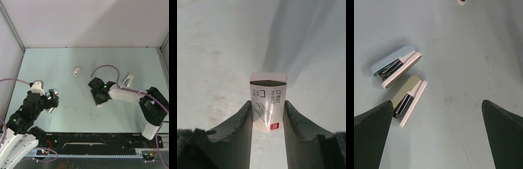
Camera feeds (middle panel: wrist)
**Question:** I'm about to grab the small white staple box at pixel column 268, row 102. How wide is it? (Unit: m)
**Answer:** 0.028

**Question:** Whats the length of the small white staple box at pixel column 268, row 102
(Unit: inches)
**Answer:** 2.2

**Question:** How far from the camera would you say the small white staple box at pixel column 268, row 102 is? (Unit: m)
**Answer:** 0.127

